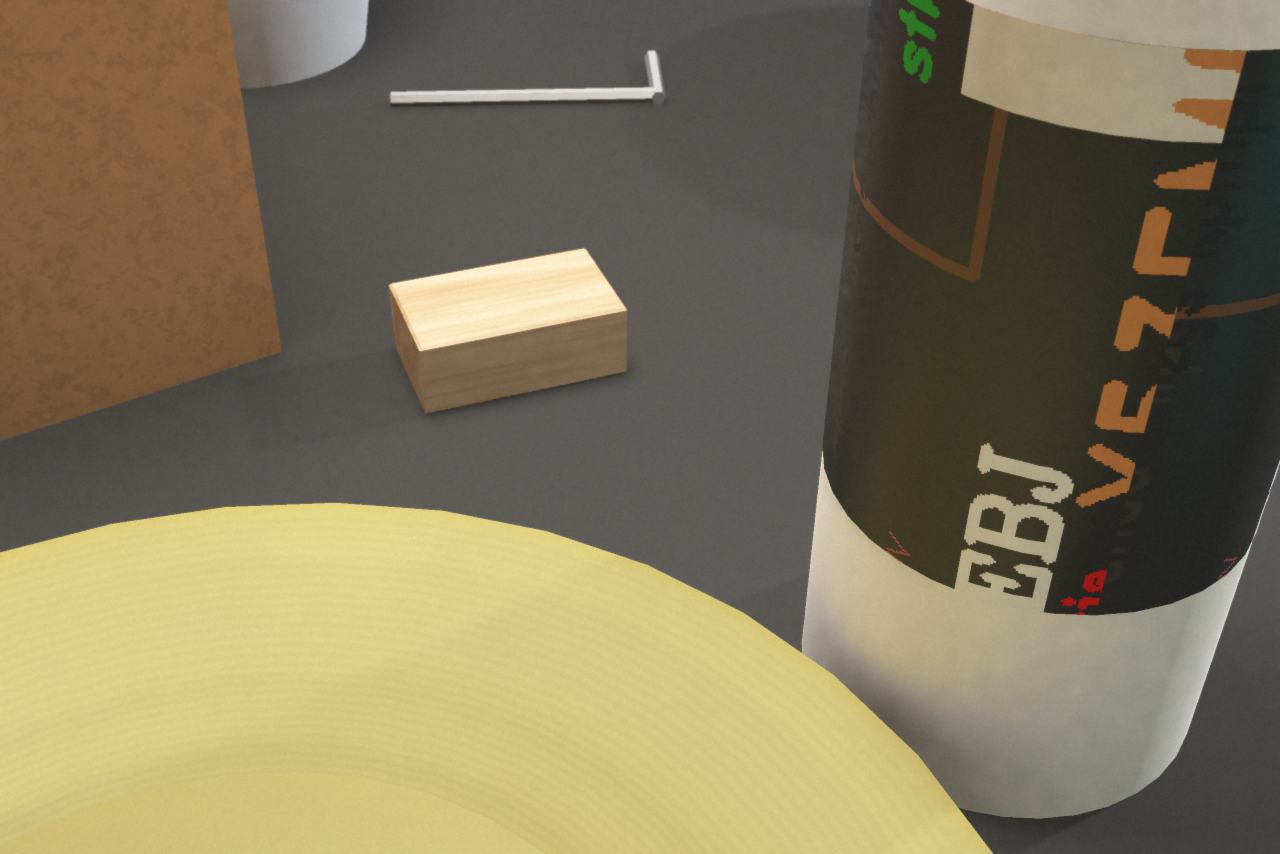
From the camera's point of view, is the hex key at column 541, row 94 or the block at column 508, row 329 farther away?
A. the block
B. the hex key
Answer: B. the hex key
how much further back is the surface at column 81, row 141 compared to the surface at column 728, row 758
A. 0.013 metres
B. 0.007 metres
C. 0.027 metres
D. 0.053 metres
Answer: D. 0.053 metres
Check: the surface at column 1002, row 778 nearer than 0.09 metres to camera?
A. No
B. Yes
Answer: A. No
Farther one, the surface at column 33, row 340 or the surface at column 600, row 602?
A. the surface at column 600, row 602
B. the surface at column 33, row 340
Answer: B. the surface at column 33, row 340
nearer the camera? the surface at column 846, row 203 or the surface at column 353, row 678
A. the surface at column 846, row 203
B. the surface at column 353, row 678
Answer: B. the surface at column 353, row 678
